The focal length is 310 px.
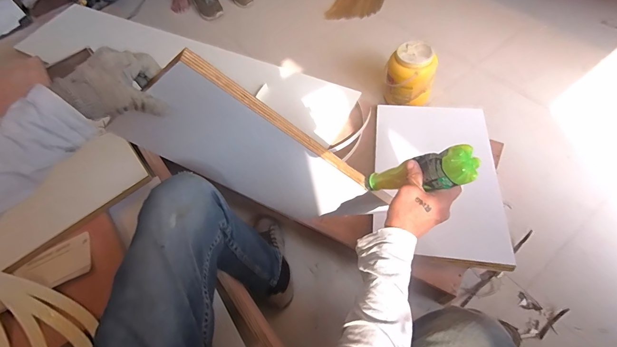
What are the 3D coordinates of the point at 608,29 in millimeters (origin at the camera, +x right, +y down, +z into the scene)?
(1177, -565, 1222)

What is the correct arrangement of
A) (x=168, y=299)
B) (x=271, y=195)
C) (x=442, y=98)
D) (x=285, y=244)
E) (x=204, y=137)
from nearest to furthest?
(x=168, y=299) → (x=204, y=137) → (x=271, y=195) → (x=285, y=244) → (x=442, y=98)

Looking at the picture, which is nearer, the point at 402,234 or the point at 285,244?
the point at 402,234

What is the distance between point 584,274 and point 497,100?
0.63 metres

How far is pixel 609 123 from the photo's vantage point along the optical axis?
3.567 ft

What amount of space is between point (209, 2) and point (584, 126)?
168.3 centimetres

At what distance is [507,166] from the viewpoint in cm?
99.5

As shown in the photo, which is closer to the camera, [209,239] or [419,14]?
[209,239]

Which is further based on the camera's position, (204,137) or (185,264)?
(204,137)

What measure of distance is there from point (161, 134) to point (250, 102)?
31.7 centimetres

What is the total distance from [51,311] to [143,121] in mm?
398

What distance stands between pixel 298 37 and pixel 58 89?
4.257 feet

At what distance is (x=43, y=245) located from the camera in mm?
658

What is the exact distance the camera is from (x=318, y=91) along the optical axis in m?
1.08

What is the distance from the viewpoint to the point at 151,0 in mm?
1838

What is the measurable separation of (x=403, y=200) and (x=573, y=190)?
0.85 meters

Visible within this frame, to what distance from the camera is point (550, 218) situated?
35.19 inches

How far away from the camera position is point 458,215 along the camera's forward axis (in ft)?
2.54

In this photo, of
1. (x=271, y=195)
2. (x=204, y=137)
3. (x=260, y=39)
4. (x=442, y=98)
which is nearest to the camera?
(x=204, y=137)

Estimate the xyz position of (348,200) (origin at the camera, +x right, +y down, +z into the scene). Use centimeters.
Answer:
(8.3, 5.7, 64.4)

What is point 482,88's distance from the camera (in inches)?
46.79

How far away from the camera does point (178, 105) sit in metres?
0.60

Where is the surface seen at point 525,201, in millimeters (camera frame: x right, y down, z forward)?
(646, 83, 925)
